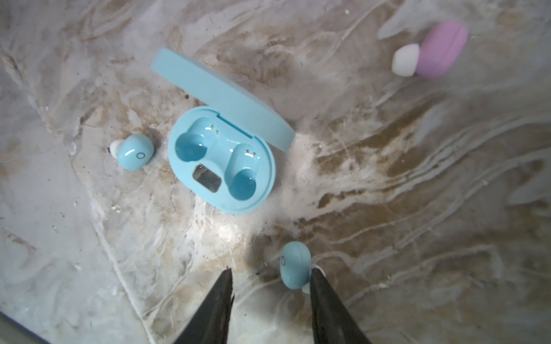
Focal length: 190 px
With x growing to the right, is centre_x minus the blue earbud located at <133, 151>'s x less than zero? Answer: no
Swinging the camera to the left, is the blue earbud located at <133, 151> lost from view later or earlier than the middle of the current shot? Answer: later
